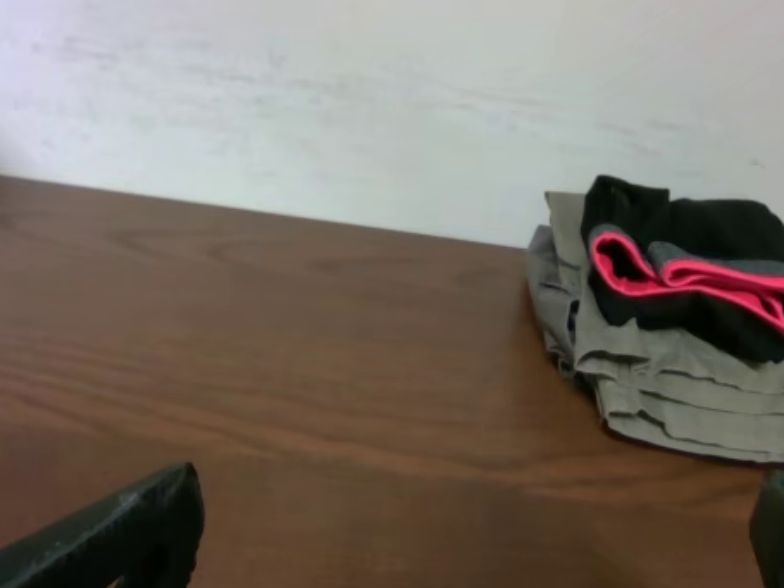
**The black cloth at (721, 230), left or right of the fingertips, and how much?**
Right by 19.5 centimeters.

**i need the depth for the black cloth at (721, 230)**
45.1 centimeters.

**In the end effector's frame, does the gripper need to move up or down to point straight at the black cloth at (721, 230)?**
Down.

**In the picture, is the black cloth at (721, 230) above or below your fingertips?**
Above.

